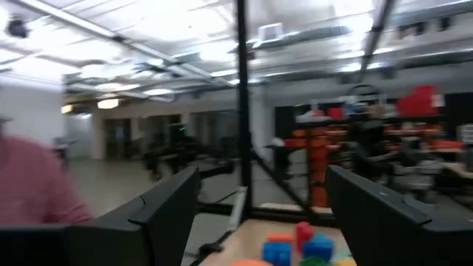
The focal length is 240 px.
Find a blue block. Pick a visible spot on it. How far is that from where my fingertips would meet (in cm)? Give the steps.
Where the fingertips would meet: at (261, 175), depth ≈ 10.9 cm
Blue block: at (276, 250), depth ≈ 51.9 cm
Forward = object depth - fingertip depth = 51.9 - 10.9 = 41.0 cm
Right of the fingertips ≈ 7.4 cm
Down from the fingertips ≈ 23.5 cm
Total distance = √(forward² + right² + down²) = √(41.0² + 7.4² + 23.5²) = 47.8 cm
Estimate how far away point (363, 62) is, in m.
4.303
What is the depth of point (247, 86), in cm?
79.4
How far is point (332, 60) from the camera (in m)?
4.490
